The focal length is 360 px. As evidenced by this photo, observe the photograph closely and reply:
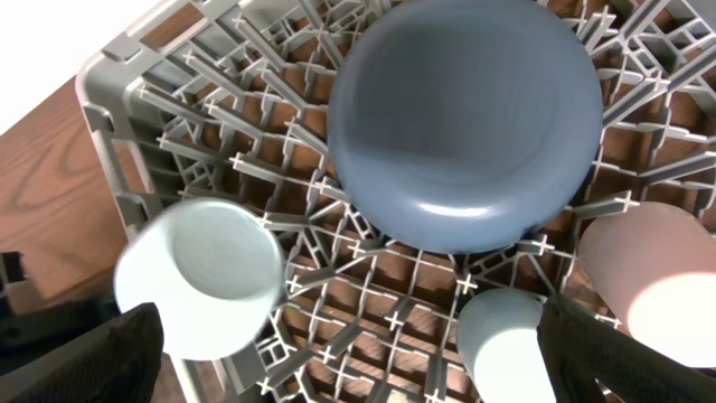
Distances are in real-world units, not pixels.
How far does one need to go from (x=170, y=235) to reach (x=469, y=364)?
0.676ft

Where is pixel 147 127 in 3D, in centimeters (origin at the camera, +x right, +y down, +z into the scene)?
(-21.9, -7.7, 38.1)

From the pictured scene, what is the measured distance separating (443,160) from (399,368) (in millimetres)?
193

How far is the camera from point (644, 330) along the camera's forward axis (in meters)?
0.189

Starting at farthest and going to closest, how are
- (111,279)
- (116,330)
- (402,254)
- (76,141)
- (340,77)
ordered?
(76,141) → (111,279) → (402,254) → (340,77) → (116,330)

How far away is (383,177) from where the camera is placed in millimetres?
247

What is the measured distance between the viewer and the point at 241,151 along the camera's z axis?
38.7cm

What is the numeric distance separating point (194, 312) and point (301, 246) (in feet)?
0.447

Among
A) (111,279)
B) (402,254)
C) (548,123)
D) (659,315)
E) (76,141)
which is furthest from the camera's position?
(76,141)

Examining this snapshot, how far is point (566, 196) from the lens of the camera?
0.724 feet

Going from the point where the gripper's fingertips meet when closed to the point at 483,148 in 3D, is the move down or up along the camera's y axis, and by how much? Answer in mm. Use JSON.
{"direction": "up", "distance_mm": 67}

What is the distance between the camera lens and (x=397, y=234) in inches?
10.25

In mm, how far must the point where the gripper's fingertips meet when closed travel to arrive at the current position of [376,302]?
241

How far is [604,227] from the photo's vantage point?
0.254 metres

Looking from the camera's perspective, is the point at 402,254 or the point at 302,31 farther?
the point at 302,31

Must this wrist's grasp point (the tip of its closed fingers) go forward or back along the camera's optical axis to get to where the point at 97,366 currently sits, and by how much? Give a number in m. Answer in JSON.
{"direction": "back", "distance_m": 0.025}

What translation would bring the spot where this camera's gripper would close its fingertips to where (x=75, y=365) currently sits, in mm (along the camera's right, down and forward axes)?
(-51, -4, -29)

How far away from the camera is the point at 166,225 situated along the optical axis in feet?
0.782

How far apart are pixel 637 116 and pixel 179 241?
13.86 inches

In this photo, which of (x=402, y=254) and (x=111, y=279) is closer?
(x=402, y=254)

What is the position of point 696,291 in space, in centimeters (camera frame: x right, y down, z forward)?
(17.2, 4.6, 18.1)

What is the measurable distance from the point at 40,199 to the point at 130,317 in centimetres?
51.3

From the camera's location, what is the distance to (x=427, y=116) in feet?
0.776

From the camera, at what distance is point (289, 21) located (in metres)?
0.373

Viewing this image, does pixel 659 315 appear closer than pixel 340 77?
Yes

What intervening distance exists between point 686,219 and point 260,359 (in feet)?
1.126

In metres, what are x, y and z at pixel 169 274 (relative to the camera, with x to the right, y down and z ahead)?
(-0.115, 0.046, 0.224)
